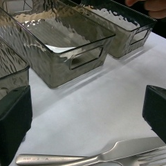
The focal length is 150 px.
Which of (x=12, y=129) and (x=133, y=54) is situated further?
(x=133, y=54)

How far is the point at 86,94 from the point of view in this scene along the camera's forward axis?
275 mm

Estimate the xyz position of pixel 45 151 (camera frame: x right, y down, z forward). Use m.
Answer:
(-0.049, 0.088, 0.190)

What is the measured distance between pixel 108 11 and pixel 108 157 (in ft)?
1.516

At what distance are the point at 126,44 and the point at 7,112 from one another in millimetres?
343

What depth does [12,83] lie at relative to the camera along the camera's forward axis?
0.177 meters

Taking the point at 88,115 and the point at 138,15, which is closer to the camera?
the point at 88,115

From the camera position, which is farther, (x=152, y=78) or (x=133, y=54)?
(x=133, y=54)

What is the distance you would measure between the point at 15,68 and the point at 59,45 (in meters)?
0.171

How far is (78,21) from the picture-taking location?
359 mm

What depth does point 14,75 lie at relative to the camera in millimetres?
170

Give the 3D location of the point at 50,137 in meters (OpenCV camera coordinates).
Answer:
(-0.045, 0.075, 0.205)

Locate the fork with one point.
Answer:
(133, 160)

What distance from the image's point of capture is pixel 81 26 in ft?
1.180

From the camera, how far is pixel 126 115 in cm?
25.8

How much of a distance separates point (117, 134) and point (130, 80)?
0.141m

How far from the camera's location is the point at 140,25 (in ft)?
1.483

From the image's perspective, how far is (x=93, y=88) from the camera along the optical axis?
28.9cm
